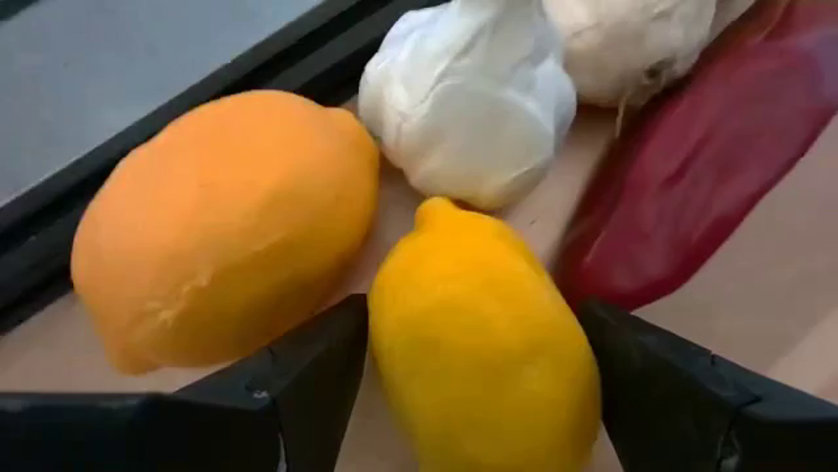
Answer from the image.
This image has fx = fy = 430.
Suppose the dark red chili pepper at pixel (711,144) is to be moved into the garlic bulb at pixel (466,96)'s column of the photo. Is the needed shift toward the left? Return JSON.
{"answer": "yes"}

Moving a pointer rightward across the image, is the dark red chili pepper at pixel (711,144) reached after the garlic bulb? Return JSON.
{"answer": "yes"}

